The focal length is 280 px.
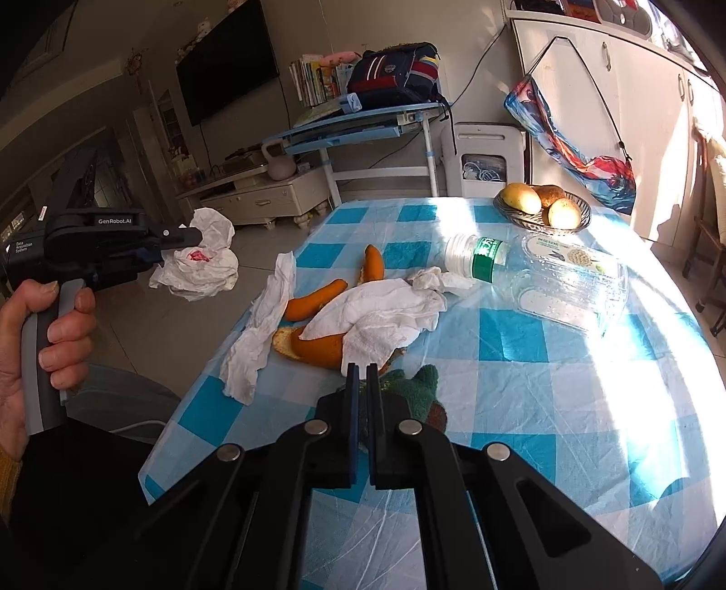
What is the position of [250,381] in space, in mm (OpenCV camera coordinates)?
(-84, 58, 191)

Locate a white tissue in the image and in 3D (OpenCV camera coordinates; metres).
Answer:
[258, 336], at (-0.090, 0.027, 0.228)

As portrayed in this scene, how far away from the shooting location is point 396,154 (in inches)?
52.59

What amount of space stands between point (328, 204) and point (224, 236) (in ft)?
5.062

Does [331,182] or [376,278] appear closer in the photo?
[376,278]

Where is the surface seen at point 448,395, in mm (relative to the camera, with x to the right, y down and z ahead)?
(55, 59, 170)

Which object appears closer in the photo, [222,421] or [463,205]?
[222,421]

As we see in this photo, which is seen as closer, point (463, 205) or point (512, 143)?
point (463, 205)

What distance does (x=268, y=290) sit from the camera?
25.5cm

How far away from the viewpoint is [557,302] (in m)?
0.176

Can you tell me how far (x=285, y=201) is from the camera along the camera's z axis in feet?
4.756

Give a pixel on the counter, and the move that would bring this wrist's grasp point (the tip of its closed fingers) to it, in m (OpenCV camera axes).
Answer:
[521, 408], offset (0.099, 0.029, 0.018)

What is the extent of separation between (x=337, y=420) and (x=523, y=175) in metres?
1.202

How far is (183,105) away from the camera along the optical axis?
1.733 meters

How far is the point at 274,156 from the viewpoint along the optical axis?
1.351 meters

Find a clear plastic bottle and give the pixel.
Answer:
(544, 277)

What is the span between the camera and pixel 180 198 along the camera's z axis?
2.059 metres

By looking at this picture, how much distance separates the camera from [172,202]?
3055 millimetres

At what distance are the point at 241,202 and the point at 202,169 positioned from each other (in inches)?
34.59

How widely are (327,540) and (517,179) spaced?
1.236m
